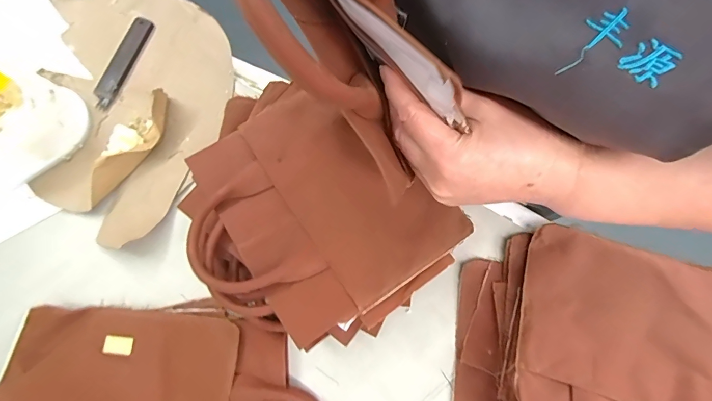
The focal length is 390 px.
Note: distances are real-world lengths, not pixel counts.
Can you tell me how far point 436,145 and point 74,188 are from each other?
0.446m

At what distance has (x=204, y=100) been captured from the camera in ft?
1.590

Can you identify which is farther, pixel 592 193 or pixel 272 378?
pixel 272 378

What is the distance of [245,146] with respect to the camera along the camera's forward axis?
0.434 meters

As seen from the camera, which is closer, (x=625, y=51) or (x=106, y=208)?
(x=625, y=51)

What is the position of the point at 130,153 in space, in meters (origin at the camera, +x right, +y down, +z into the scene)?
(-0.260, -0.054, 0.444)

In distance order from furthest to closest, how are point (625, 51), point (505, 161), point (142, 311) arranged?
point (142, 311)
point (505, 161)
point (625, 51)

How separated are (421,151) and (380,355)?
257mm

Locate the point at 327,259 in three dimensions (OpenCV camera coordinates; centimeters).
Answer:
(-2.8, 5.9, 38.2)

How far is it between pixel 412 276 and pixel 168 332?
10.40 inches

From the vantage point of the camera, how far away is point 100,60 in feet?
1.715

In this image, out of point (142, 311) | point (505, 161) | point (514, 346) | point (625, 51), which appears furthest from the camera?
point (142, 311)

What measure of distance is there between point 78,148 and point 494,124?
1.590ft

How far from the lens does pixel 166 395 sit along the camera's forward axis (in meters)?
0.387

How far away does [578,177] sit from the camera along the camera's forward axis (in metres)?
0.234

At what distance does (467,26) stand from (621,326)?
348 mm

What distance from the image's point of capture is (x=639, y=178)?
0.752 ft

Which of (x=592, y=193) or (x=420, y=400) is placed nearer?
(x=592, y=193)

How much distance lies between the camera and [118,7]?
522 millimetres

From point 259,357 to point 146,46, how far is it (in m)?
0.413

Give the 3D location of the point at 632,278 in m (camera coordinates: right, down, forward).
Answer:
(0.289, 0.081, 0.403)

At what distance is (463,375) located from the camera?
0.397m

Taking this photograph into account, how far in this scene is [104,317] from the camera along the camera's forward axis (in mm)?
416
